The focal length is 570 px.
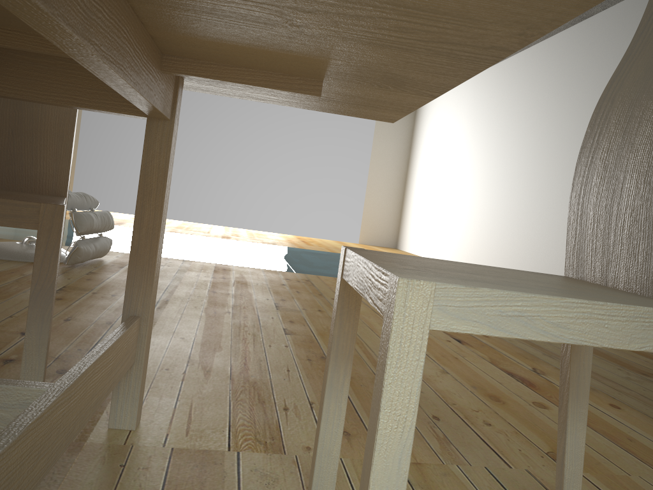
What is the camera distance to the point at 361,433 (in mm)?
1293

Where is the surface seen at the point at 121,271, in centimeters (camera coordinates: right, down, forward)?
(-114, 24, 314)

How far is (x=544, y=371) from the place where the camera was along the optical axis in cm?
214

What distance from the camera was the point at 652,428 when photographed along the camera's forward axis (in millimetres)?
1628

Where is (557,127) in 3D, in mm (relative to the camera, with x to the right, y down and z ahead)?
(2110, -913, 5159)

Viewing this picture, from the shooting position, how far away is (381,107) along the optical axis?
45.9 inches

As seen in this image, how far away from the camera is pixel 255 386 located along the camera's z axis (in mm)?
1518

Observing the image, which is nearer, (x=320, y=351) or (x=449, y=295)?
(x=449, y=295)

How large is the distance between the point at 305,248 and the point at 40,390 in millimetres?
6050

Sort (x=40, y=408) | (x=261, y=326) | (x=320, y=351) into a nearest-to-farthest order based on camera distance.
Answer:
(x=40, y=408), (x=320, y=351), (x=261, y=326)

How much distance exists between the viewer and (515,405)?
167cm

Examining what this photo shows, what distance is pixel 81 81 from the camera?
1.10 meters

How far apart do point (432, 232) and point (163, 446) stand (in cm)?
710

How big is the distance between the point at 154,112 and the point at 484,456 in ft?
3.30

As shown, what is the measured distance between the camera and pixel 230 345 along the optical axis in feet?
6.23

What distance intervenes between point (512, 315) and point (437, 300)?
86 mm

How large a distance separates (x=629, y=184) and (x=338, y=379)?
1.78 feet

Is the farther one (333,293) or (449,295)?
(333,293)

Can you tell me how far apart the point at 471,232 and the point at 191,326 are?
5.11 metres

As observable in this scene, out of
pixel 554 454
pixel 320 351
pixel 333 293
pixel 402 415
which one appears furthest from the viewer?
pixel 333 293

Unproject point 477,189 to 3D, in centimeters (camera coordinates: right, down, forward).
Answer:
(179, -45, 666)

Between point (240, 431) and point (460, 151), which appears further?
point (460, 151)

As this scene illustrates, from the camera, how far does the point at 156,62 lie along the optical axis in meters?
0.92
